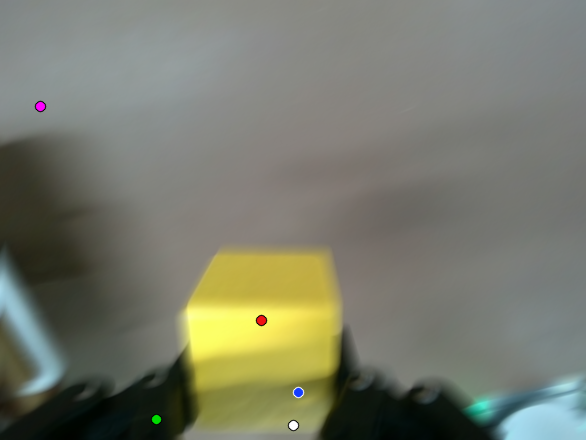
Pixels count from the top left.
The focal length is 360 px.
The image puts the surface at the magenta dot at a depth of 39 centimeters.
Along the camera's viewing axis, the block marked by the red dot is 11 centimeters out.
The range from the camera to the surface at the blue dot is 12 centimeters.
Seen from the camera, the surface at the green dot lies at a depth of 9 centimeters.
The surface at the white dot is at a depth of 12 centimeters.
